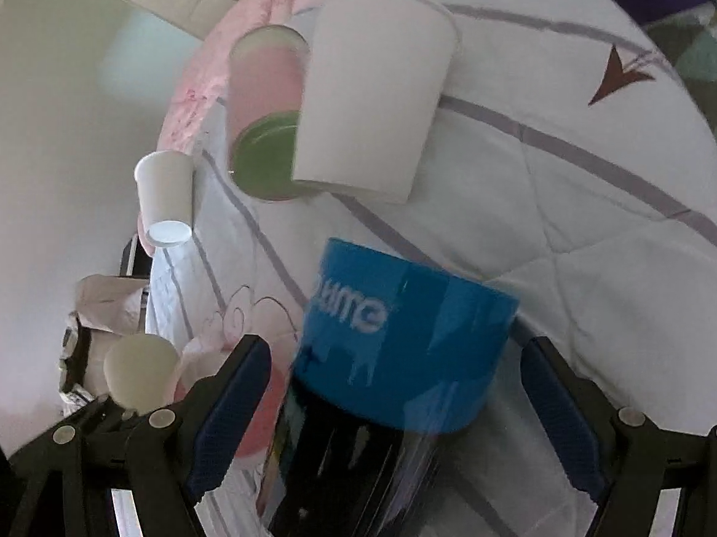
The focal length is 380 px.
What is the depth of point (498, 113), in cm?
15.5
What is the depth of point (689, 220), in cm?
9.8
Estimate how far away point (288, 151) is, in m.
0.19
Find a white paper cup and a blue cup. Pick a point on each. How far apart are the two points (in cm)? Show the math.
White paper cup: at (382, 44), depth: about 13.6 cm
Blue cup: at (402, 343), depth: about 9.1 cm
Difference in the image plane: about 10.4 cm
Depth difference = 13.6 - 9.1 = 4.5 cm
Distance = sqrt(difference in the image plane^2 + depth difference^2) = sqrt(10.4^2 + 4.5^2) = 11.3 cm
